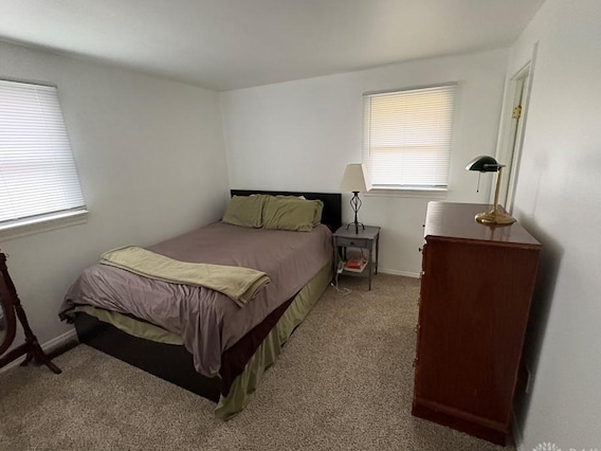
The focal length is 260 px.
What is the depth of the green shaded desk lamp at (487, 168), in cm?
139.0
